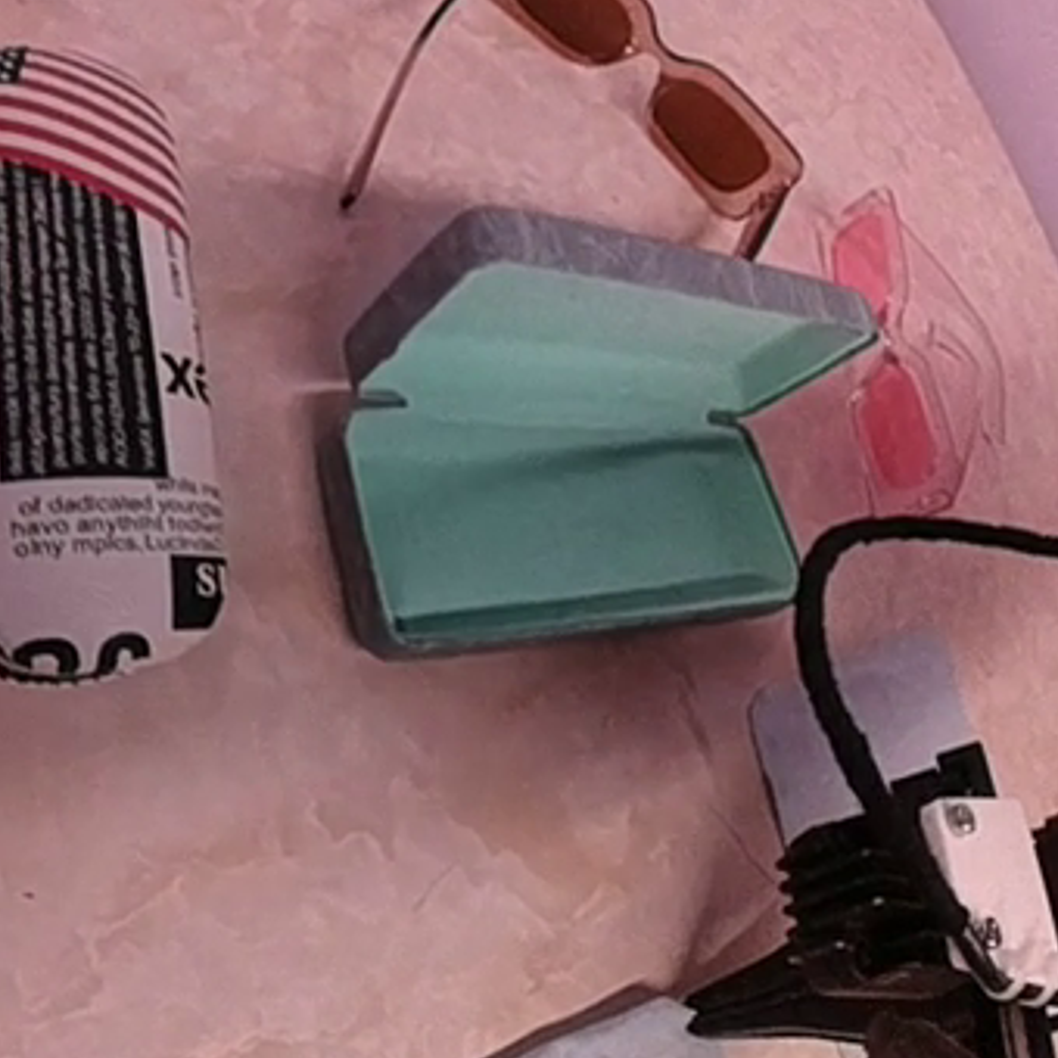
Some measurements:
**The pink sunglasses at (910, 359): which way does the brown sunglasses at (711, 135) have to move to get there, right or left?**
right

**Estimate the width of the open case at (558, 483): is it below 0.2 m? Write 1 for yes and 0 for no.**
1

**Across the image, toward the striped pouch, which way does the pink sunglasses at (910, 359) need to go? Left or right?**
left

